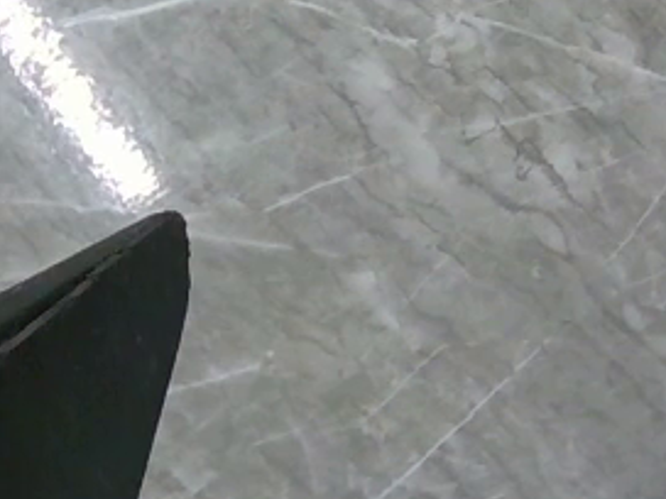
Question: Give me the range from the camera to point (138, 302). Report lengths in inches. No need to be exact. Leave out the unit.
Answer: 5

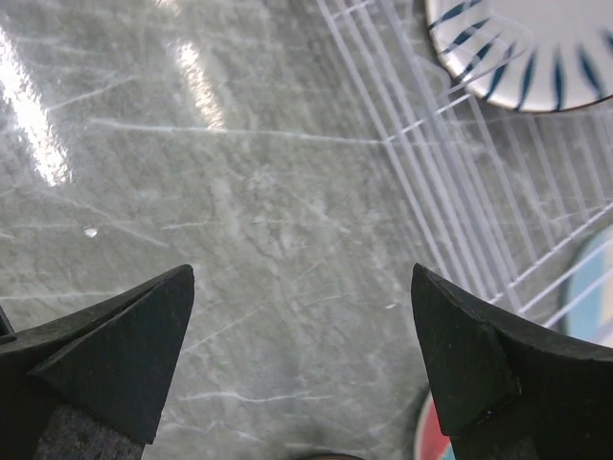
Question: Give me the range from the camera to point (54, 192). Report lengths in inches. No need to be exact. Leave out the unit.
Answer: 11

